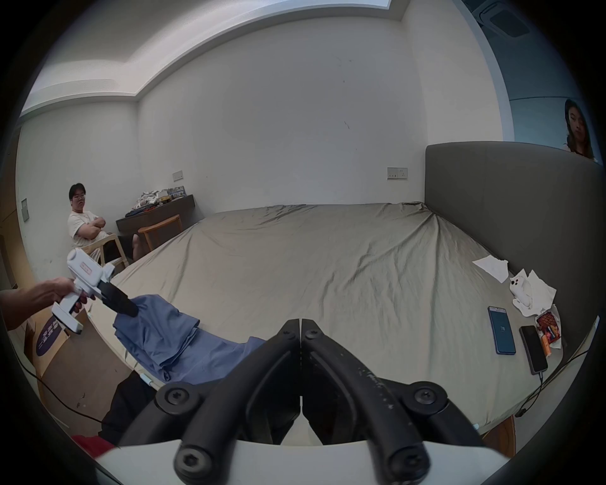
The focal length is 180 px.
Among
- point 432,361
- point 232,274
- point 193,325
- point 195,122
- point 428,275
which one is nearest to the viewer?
point 432,361

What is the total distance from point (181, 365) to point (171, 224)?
4.825 feet

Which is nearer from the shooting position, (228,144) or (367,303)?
(367,303)

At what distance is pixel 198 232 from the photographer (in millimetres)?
1168

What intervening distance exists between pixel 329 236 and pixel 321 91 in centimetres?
118.4

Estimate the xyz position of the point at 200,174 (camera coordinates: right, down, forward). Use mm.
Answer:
(-1055, -699, 1556)

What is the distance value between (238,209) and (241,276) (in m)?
1.194

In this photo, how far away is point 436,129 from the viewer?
35.89 inches

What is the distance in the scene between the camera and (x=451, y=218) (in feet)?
2.828

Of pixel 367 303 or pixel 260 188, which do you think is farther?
pixel 260 188

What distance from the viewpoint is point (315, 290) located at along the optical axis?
1.706 ft

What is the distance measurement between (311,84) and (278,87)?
28.0cm

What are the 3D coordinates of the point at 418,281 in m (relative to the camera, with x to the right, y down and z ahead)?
(0.364, 0.121, 0.481)

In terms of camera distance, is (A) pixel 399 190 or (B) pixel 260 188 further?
(B) pixel 260 188

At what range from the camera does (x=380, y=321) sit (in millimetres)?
382

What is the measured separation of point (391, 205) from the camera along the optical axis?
51.30 inches

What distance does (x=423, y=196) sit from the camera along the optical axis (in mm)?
1275

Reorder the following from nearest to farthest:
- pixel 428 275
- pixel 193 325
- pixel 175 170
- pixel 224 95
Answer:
pixel 193 325
pixel 428 275
pixel 224 95
pixel 175 170

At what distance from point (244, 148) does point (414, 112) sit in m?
1.472

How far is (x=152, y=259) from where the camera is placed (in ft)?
2.715

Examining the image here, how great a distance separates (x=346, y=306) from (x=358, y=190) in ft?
3.797

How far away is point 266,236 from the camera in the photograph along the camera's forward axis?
37.64 inches

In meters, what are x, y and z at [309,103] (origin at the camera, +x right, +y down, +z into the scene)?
(0.049, -1.104, 1.139)
